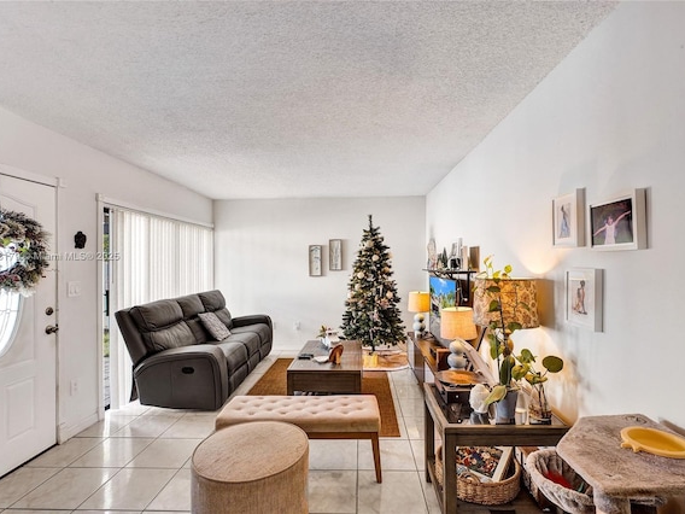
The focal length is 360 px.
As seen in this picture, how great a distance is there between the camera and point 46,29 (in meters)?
1.71

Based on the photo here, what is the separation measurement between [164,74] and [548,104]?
223 centimetres

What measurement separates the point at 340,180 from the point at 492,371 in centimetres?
304

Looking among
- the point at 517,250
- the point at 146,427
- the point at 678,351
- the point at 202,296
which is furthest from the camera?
the point at 202,296

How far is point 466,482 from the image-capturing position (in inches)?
81.1

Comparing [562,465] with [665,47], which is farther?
[562,465]

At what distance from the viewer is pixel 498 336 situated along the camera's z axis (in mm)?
2266

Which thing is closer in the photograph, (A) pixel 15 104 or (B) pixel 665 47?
(B) pixel 665 47

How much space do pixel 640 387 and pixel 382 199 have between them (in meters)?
5.05

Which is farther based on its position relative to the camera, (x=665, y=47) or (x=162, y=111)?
(x=162, y=111)

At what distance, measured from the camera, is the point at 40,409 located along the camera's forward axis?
2.88m

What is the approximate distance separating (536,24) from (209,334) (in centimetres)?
446

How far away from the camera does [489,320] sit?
203 centimetres

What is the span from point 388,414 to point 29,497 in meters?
2.70

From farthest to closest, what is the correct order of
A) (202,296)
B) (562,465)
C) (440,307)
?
(202,296) → (440,307) → (562,465)

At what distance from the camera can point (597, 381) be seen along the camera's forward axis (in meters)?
1.65

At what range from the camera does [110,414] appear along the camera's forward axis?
3644mm

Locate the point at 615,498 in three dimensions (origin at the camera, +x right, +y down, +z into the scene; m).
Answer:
(0.74, 0.66, 0.96)

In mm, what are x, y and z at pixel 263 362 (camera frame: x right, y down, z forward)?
(-1153, 1541, 5302)

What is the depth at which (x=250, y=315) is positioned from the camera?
610 centimetres

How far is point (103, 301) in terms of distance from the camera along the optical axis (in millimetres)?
3584

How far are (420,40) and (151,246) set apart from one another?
3.93 meters

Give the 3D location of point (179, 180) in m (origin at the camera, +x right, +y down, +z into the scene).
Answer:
(-2.17, -1.02, 4.85)
